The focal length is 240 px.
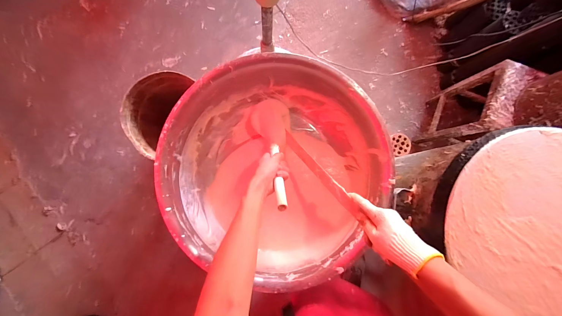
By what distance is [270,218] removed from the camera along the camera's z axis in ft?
2.138

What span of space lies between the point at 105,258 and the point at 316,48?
1.478m

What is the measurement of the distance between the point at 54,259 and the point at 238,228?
129.4 cm

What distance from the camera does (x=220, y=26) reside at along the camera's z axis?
1291mm

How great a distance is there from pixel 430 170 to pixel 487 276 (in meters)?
0.213

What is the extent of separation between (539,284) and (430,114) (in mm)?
1010

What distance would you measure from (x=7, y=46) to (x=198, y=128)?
1.416 metres

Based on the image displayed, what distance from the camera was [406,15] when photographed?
1.297 meters

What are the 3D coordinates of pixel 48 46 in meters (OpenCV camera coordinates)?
(-1.184, -0.566, 1.237)

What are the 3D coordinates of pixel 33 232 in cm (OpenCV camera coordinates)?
(-113.5, 34.3, 111.5)

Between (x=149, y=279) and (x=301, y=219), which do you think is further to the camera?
(x=149, y=279)

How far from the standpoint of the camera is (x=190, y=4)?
1313 millimetres

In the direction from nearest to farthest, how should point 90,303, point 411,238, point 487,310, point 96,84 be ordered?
point 487,310 < point 411,238 < point 90,303 < point 96,84

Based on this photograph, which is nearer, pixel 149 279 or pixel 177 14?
pixel 149 279

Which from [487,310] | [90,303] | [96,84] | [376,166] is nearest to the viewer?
[487,310]

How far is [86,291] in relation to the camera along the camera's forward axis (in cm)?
112.5

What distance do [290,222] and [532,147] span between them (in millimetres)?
513

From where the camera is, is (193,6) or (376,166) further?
(193,6)

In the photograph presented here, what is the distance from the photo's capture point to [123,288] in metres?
1.118

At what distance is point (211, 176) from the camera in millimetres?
699

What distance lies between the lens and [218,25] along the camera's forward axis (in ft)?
4.239

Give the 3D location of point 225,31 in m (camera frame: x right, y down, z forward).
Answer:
(-0.294, -0.670, 1.285)

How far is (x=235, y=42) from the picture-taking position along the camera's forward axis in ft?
4.184
